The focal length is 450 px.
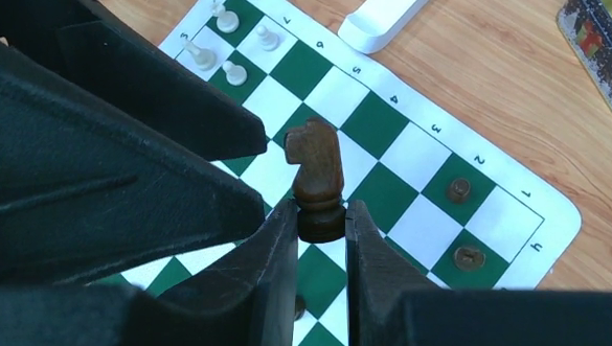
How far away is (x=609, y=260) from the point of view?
273mm

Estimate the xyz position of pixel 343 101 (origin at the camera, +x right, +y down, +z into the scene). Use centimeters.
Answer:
(2.9, -5.3, 33.2)

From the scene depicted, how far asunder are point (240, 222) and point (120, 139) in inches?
1.42

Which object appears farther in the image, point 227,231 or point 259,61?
point 259,61

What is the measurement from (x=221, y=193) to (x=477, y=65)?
0.853ft

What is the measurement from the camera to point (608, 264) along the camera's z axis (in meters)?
0.27

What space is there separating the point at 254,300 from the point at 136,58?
0.11 m

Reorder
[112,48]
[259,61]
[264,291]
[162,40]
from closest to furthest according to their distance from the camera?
[264,291], [112,48], [259,61], [162,40]

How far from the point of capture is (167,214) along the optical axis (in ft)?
0.39

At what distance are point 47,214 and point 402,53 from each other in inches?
10.78

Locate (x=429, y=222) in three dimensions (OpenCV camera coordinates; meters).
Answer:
(0.084, 0.033, 0.302)

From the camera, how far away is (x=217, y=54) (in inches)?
14.36

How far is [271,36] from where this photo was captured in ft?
1.14

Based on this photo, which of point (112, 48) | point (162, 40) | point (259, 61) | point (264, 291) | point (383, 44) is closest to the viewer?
point (264, 291)

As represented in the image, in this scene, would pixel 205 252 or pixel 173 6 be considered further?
pixel 173 6

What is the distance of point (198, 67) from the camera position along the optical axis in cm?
36.2

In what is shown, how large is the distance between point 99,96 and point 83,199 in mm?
58

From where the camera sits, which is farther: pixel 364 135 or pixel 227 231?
pixel 364 135

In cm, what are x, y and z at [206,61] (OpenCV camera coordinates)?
(-7.8, -8.9, 35.9)

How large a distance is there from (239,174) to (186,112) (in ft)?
0.59

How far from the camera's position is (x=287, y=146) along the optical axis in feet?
0.45

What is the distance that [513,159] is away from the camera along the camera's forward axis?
29.7cm

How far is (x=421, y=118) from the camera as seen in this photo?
317mm
